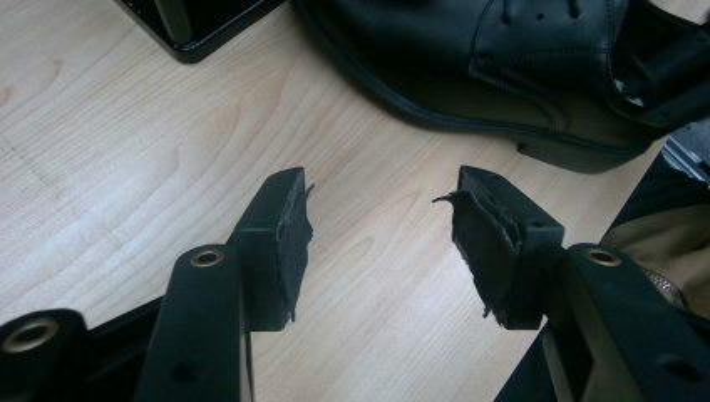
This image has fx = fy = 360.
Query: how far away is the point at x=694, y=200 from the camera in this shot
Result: around 39.1 cm
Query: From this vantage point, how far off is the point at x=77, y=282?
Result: around 20.4 cm
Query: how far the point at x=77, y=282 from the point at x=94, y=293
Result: around 1.2 cm
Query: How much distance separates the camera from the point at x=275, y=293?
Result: around 8.1 cm
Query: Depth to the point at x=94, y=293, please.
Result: around 20.4 cm
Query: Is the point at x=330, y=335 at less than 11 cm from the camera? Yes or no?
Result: no
